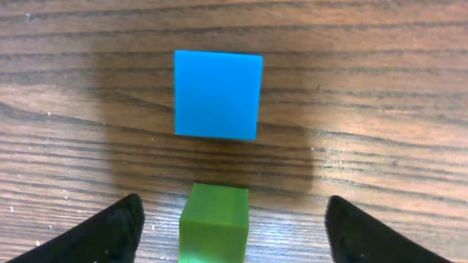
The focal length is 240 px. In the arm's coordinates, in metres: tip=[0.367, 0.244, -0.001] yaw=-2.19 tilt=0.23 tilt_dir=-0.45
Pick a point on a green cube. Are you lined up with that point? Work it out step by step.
Green cube: at (213, 226)
Where the gripper would land: (233, 207)
Offset right in the image ≈ -0.007 m
Offset up in the image ≈ -0.001 m
Image right, in the arm's axes = (cos(yaw), sin(yaw)) = (cos(-2.19), sin(-2.19)) = (-0.580, -0.814)
Image up, in the arm's axes = (-sin(yaw), cos(yaw)) = (0.814, -0.580)
Move = offset right · image right + offset up · image up = -0.007 · (-0.580, -0.814) + (-0.001) · (0.814, -0.580) = (0.003, 0.006) m
Goal = tip + move = (0.367, 0.244) + (0.003, 0.006) = (0.370, 0.250) m
Length of the move = √(0.003² + 0.006²) = 0.007 m
Lined up (within 0.02 m)? 0.007 < 0.02, so yes
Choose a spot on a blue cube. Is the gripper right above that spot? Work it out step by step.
Blue cube: at (218, 77)
Where the gripper would land: (233, 207)
Offset right in the image ≈ -0.006 m
Offset up in the image ≈ 0.053 m
Image right, in the arm's axes = (cos(yaw), sin(yaw)) = (cos(-2.19), sin(-2.19)) = (-0.580, -0.814)
Image up, in the arm's axes = (-sin(yaw), cos(yaw)) = (0.814, -0.580)
Move = offset right · image right + offset up · image up = -0.006 · (-0.580, -0.814) + 0.053 · (0.814, -0.580) = (0.047, -0.026) m
Goal = tip + move = (0.367, 0.244) + (0.047, -0.026) = (0.414, 0.218) m
Length of the move = √(0.047² + (-0.026)²) = 0.054 m
Lined up (within 0.02 m)? 0.054 ≥ 0.02, so no
